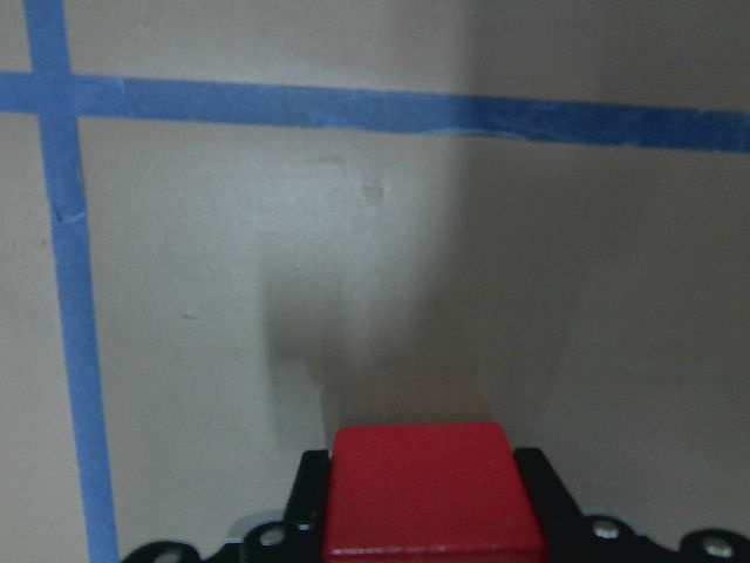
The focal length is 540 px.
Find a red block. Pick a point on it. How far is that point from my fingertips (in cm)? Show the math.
Where the fingertips would meet: pixel (420, 478), depth ≈ 16.0 cm
Red block: pixel (420, 493), depth ≈ 13.3 cm
Forward = object depth - fingertip depth = 13.3 - 16.0 = -2.7 cm
Right of the fingertips ≈ -0.2 cm
Down from the fingertips ≈ -0.6 cm
Total distance = √(forward² + right² + down²) = √((-2.7)² + (-0.2)² + (-0.6)²) = 2.8 cm
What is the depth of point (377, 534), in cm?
12.1
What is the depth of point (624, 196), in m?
0.145
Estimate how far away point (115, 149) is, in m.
0.144
